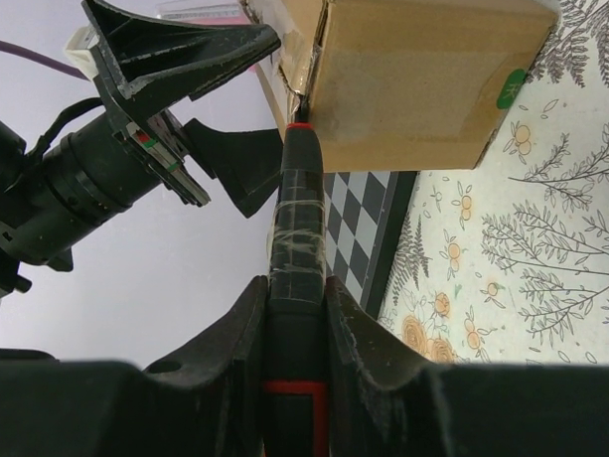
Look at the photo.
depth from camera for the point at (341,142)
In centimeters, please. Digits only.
24.4
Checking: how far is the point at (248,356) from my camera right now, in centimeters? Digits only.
7.8
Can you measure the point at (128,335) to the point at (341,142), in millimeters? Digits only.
754
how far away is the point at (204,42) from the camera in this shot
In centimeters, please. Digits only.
23.3
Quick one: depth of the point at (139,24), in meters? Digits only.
0.239
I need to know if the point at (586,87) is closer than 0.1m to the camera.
no
